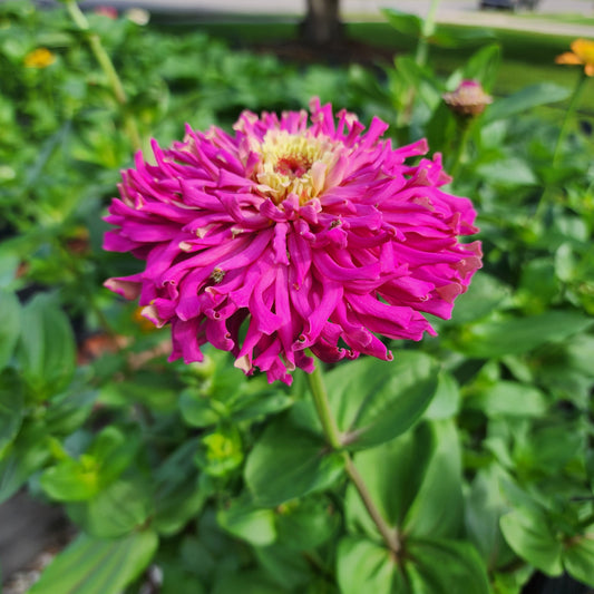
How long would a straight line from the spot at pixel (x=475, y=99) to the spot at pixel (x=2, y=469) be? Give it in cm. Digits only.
19.1
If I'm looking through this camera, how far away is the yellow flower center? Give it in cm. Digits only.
17.9
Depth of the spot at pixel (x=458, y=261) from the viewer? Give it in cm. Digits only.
15.4
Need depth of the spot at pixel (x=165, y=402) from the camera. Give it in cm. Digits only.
26.4
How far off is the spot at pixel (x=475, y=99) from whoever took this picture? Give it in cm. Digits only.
20.8
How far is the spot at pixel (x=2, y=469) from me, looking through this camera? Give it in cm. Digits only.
22.3
